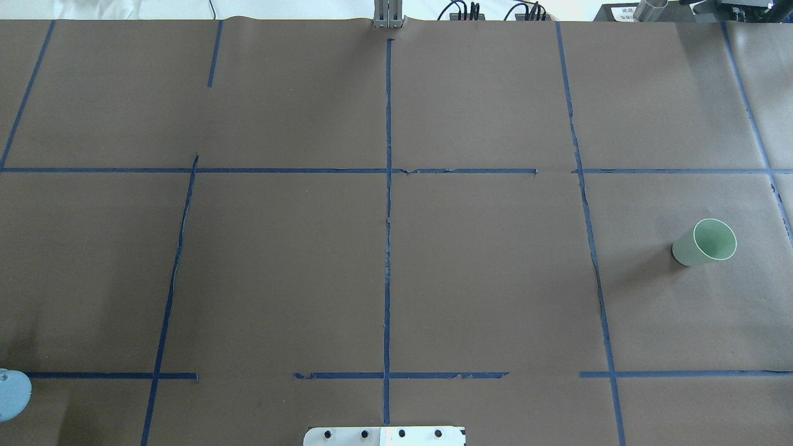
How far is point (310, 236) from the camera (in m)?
0.849
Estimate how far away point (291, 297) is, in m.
0.803
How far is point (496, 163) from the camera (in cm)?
90.3
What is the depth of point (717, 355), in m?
0.776
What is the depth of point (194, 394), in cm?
74.0
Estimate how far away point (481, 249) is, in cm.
83.8
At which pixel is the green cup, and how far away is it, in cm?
(711, 238), 80.7 cm
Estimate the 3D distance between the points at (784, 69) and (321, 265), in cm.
113.6
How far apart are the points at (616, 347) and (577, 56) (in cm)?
65.3
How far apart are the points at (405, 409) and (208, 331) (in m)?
0.378
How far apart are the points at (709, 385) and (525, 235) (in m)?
0.401
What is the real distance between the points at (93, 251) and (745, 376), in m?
1.216
